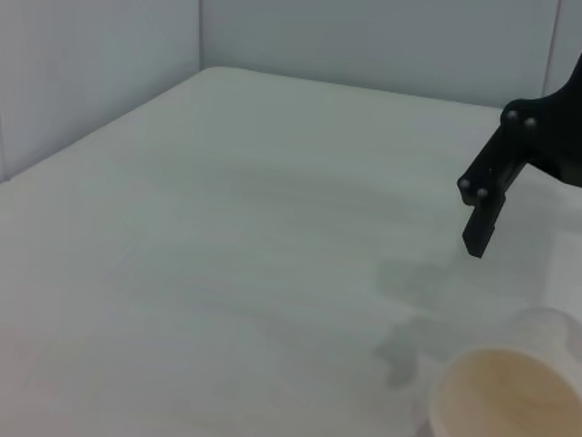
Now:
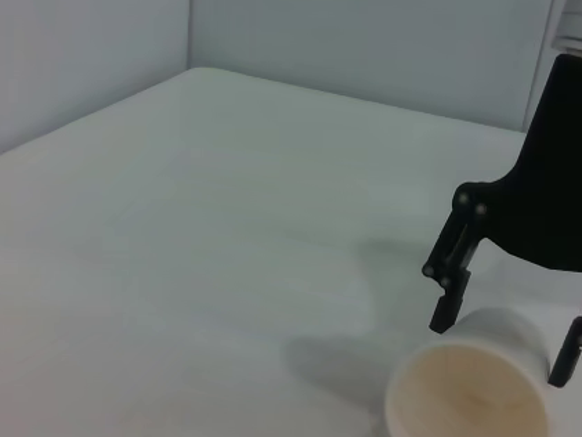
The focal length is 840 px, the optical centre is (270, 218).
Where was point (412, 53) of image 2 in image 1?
[426, 39]
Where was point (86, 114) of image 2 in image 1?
[105, 122]
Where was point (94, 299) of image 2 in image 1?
[129, 314]
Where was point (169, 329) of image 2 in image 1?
[205, 341]
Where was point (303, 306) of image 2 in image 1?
[336, 308]
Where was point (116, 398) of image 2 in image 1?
[160, 415]
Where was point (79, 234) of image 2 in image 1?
[109, 248]
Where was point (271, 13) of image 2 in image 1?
[282, 7]
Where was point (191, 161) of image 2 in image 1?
[213, 164]
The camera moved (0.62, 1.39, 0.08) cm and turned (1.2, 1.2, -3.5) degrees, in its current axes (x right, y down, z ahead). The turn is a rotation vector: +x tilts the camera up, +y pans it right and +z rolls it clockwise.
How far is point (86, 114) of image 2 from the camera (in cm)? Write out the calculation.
Same point in image 1: (105, 122)
Lens distortion: small
Corrected for the turn = (105, 122) rotated by (-1.2, -1.2, 3.5) degrees = (93, 129)
Parallax in y = 129 - 114 = 15 px
Pixels from centre = 129 - 218 = -89 px
Depth = (focal length * move down - pixels from centre * move ahead) / parallax = (840 * 1.39 - (-89) * 0.08) / 15 = (1167.6 - (-7.12)) / 15 = 1174.72 / 15 = 78.3 cm
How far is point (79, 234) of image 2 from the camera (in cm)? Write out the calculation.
Same point in image 1: (109, 248)
Lens distortion: small
Corrected for the turn = (109, 248) rotated by (-1.2, -1.2, 3.5) degrees = (88, 255)
Parallax in y = 255 - 234 = 21 px
Pixels from centre = 255 - 218 = 37 px
Depth = (focal length * move down - pixels from centre * move ahead) / parallax = (840 * 1.39 - 37 * 0.08) / 21 = (1167.6 - 2.96) / 21 = 1164.64 / 21 = 55.5 cm
